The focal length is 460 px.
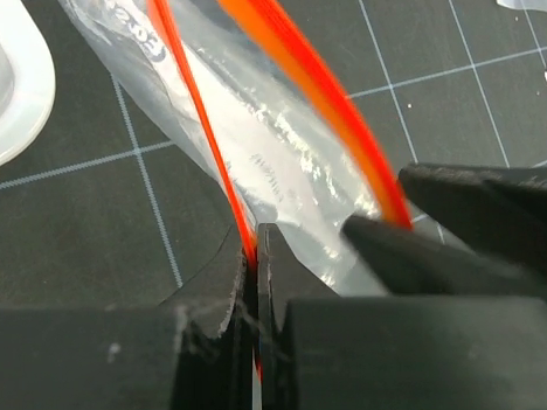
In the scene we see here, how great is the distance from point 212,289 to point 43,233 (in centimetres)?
20.3

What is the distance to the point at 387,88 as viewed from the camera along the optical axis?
0.372 metres

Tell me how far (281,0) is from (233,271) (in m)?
0.294

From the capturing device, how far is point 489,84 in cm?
42.4

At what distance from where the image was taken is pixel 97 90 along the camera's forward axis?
27.6 cm

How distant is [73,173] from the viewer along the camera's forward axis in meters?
0.265

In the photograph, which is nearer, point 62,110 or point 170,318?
point 170,318

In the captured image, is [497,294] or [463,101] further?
[463,101]

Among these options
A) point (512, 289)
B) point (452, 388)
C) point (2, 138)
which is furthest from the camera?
point (2, 138)

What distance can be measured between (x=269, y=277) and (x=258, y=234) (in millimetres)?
34

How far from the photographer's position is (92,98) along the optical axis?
274 millimetres

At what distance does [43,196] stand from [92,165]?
1.27 inches

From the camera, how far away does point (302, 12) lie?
13.61 inches

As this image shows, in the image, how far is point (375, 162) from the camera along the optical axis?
0.433 ft

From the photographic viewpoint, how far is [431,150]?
15.11 inches

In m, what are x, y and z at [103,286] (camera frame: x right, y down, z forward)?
(-0.098, 0.047, 0.266)

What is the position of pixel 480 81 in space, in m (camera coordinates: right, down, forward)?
(0.192, -0.115, 0.420)
